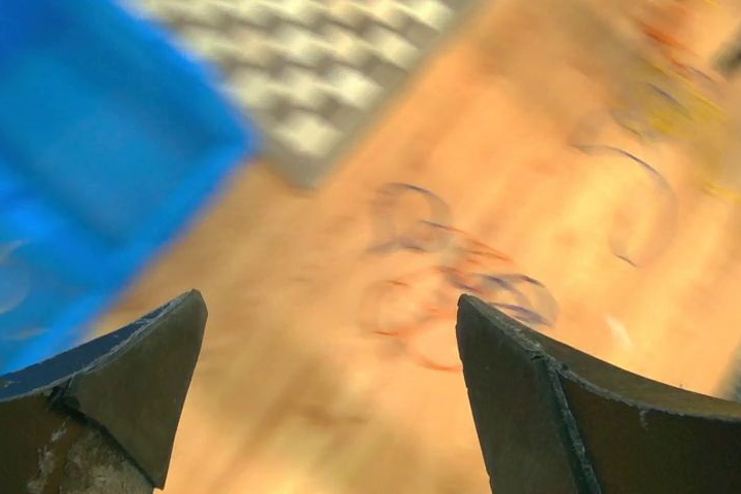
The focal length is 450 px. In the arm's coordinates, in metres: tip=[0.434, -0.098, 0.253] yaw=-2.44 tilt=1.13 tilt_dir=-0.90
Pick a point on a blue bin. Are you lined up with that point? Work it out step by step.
Blue bin: at (71, 138)
Where the gripper would land if it went straight down: (312, 336)
Error right in the image: about -0.215 m
Error up in the image: about 0.167 m
Image right, in the arm's axes = (cos(yaw), sin(yaw)) = (cos(-2.44), sin(-2.44)) = (-0.764, -0.645)
Image up, in the arm's axes = (-sin(yaw), cos(yaw)) = (0.645, -0.764)
Move = error right * image right + error up * image up = -0.215 * (-0.764, -0.645) + 0.167 * (0.645, -0.764) = (0.272, 0.011) m
Goal = tip + move = (0.434, -0.098) + (0.272, 0.011) = (0.706, -0.087) m
Length of the move = sqrt(0.272^2 + 0.011^2) = 0.272 m
Lined up (within 0.02 m)? 0.272 >= 0.02, so no
